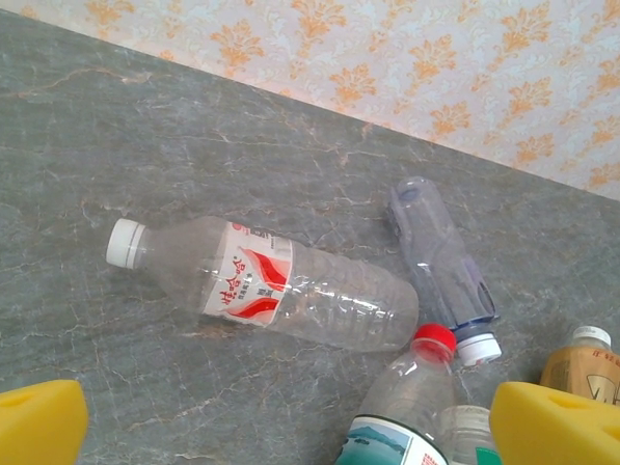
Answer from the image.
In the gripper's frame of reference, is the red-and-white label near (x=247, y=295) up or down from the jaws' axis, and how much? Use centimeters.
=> down by 7.2
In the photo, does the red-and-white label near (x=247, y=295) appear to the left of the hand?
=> yes
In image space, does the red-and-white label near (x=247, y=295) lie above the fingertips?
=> yes
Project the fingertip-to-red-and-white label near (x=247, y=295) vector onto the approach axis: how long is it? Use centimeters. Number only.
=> 16.0
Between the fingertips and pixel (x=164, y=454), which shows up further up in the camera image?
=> the fingertips
